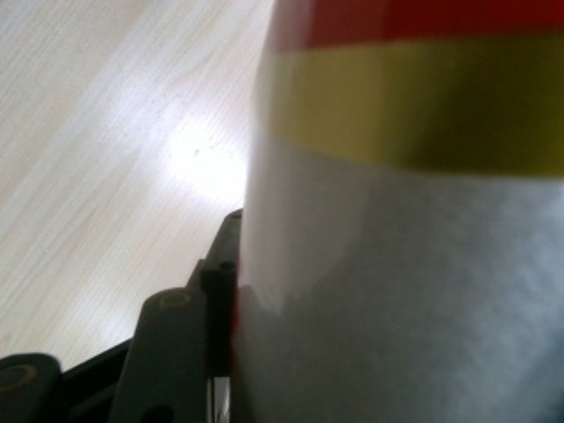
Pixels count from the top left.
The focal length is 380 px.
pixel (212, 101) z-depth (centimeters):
32.5
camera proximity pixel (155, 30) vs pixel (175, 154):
pixel (155, 30)
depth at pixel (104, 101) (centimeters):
23.6
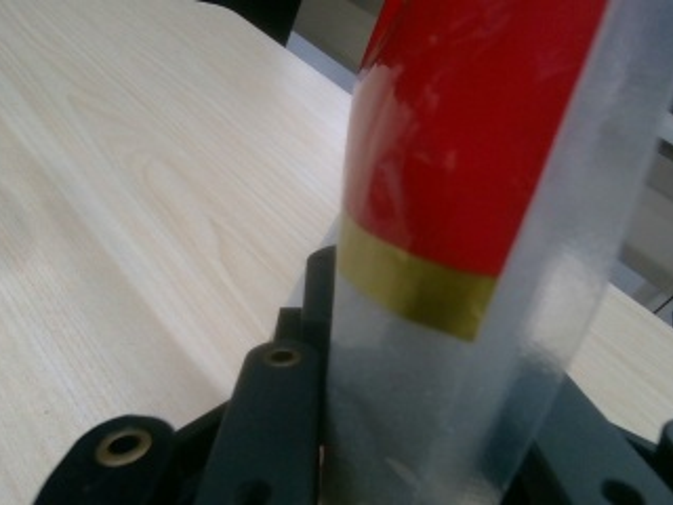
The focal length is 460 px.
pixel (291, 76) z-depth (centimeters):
56.1
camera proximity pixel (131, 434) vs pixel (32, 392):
pixel (131, 434)
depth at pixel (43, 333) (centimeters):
18.9
